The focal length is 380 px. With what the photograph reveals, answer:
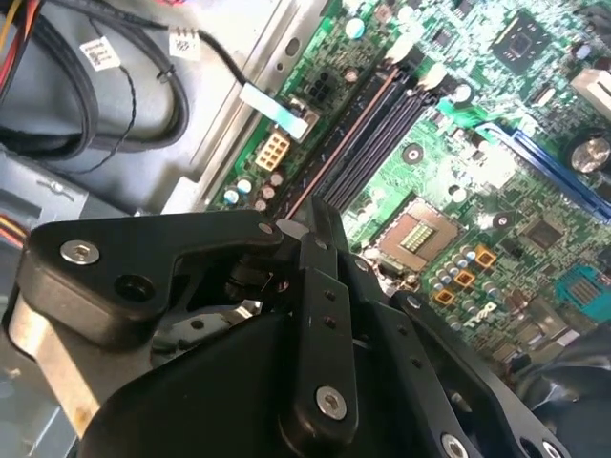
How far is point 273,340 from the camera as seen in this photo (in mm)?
81

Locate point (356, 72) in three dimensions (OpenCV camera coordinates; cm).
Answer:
(2.6, -7.7, 18.6)

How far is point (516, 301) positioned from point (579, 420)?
0.080 m

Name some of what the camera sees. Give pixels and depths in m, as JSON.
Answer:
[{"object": "ram", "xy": [338, 140], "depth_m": 0.177}]

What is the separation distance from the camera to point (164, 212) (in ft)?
0.748

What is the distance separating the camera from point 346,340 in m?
0.078

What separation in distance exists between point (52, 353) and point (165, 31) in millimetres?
157

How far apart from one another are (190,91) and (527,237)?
220 millimetres

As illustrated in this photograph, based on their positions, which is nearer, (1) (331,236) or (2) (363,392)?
(2) (363,392)

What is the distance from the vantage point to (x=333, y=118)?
195 mm

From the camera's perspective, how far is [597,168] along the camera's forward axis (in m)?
0.211

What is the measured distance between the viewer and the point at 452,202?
0.225m

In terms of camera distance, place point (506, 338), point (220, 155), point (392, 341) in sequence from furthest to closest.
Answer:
point (506, 338), point (220, 155), point (392, 341)

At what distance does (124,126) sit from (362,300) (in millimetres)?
179

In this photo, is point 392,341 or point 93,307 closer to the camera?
point 93,307

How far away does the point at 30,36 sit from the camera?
15.2 centimetres

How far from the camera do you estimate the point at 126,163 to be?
223mm

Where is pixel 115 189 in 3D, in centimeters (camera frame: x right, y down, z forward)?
(-11.6, -2.4, 23.0)
